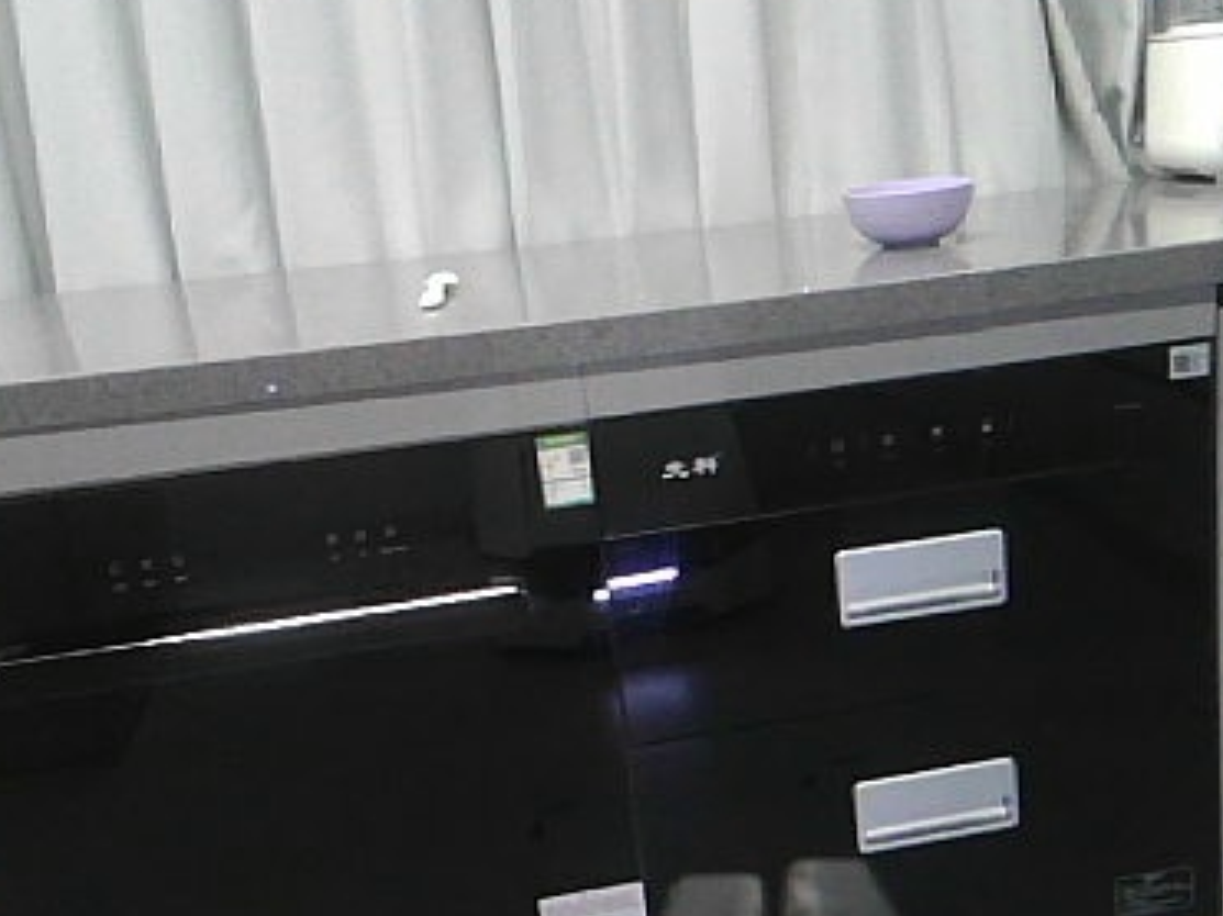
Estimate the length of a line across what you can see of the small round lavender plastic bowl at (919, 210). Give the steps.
True size ≈ 11.5 cm
Edge pixels: (848, 210), (967, 210)
Size in pixels = 967 − 848 = 119 px
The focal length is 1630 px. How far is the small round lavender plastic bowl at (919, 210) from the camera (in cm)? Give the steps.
Distance from the camera = focal length × true size / size in pixels = 1630 × 11.5 / 119 = 157.5 cm
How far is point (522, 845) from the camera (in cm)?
151.5
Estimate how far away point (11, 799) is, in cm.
139.4
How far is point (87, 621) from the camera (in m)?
1.369
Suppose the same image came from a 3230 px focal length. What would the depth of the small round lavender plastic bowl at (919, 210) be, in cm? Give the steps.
Distance from the camera = focal length × true size / size in pixels = 3230 × 11.5 / 119 = 312.1 cm
